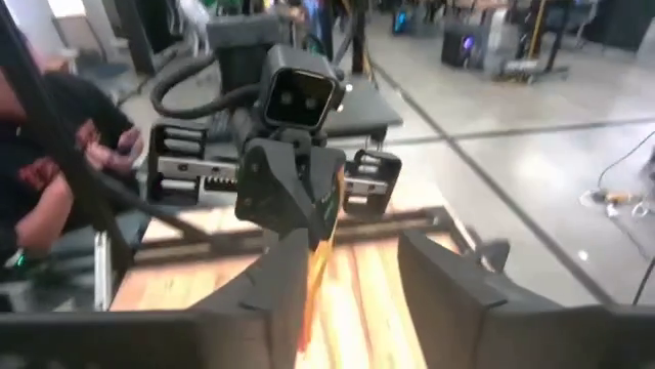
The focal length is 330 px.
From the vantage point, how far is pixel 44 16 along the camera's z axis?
356.4 centimetres

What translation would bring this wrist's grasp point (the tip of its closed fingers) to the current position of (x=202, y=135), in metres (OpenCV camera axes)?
(-0.090, -0.051, 0.106)

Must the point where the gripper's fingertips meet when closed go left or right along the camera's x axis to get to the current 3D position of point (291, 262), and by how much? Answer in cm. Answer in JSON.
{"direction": "left", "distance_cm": 1.8}

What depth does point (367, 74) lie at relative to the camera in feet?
4.377

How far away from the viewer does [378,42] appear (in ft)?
18.834

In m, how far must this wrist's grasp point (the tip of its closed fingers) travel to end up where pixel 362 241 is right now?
0.662

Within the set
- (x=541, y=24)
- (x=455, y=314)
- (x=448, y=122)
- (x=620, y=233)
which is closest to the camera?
(x=455, y=314)

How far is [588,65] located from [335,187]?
5911 mm

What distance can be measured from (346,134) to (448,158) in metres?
1.985

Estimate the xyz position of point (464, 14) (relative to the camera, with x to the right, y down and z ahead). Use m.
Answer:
(2.007, -2.459, 4.717)

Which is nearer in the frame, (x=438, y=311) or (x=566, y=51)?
(x=438, y=311)

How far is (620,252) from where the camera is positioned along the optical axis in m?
1.797

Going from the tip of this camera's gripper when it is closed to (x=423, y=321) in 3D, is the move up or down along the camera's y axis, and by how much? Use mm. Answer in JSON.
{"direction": "down", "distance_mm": 17}

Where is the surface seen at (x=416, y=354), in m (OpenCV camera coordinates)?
(0.149, 0.273, 0.536)

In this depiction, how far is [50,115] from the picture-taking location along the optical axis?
515 millimetres

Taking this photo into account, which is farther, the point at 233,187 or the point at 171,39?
the point at 171,39

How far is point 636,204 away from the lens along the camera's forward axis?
2.121 m

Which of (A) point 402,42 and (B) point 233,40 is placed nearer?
(B) point 233,40

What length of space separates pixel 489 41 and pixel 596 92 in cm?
141.0

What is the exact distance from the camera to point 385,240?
2.486 feet

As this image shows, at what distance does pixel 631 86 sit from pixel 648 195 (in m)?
2.495

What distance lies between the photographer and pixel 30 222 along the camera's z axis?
721 mm

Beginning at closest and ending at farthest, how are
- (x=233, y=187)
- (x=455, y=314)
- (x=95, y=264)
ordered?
(x=455, y=314) → (x=233, y=187) → (x=95, y=264)

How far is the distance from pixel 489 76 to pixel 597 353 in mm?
5084

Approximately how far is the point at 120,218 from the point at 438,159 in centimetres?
242.6

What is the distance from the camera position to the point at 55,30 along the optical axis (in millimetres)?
3666

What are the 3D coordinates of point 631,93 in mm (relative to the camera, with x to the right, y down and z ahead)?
(3432, -1032, 3663)
